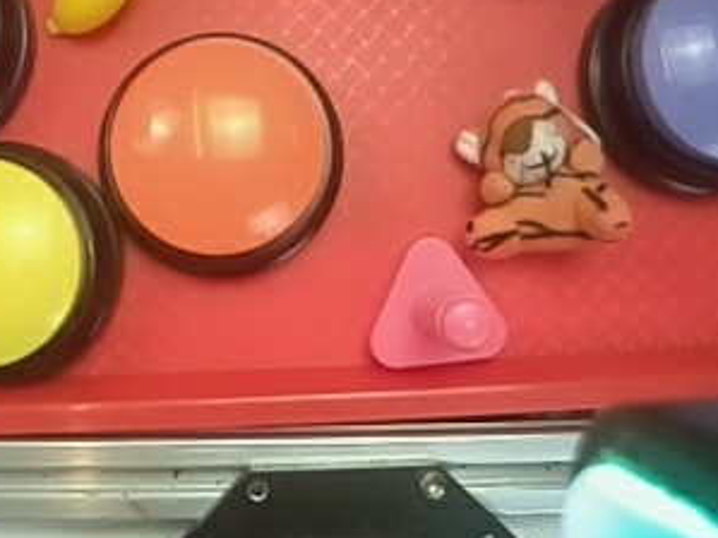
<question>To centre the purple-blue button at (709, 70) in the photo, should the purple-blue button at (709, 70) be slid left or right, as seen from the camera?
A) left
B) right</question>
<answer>A) left</answer>
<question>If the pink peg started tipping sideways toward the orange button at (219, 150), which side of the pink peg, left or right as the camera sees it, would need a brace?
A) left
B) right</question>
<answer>A) left</answer>
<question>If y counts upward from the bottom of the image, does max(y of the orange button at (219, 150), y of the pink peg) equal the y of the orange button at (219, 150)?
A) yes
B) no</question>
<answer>A) yes</answer>
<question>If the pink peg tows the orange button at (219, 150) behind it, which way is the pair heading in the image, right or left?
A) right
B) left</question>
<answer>A) right</answer>
